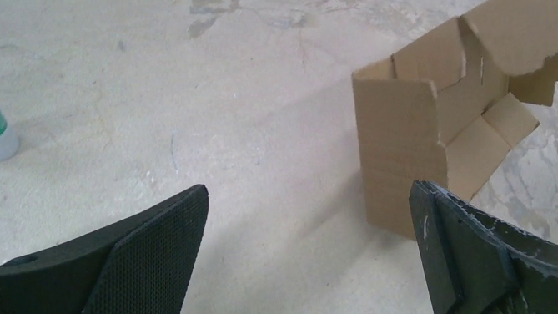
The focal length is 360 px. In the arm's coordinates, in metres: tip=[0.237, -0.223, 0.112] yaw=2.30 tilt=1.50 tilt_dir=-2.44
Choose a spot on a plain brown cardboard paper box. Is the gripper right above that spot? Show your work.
Plain brown cardboard paper box: at (461, 119)
Where the gripper would land: (267, 261)
Gap right in the picture ≈ 0.160 m
Gap up in the picture ≈ 0.136 m
Picture right, in the arm's axes = (cos(yaw), sin(yaw)) = (cos(2.30), sin(2.30)) = (-0.666, 0.746)
Picture up, in the arm's axes = (-sin(yaw), cos(yaw)) = (-0.746, -0.666)
Move = gap right × picture right + gap up × picture up = 0.160 × (-0.666, 0.746) + 0.136 × (-0.746, -0.666) = (-0.208, 0.029) m
Target = tip + move = (0.237, -0.223) + (-0.208, 0.029) = (0.029, -0.194) m
Length of the move = √((-0.208)² + 0.029²) = 0.210 m
Lined up (within 0.02 m)? 0.210 ≥ 0.02, so no
